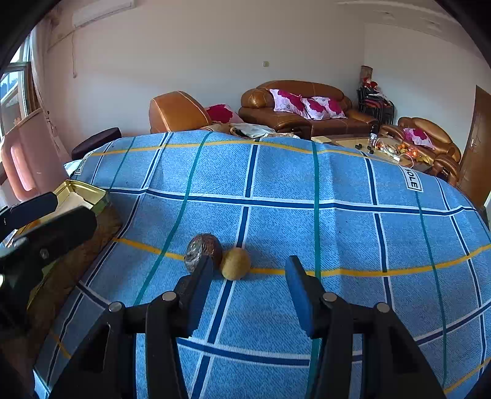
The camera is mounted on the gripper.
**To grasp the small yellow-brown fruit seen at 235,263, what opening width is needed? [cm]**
I'd put it at 2.5 cm.

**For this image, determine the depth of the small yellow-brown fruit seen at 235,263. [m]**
It's about 0.152 m away.

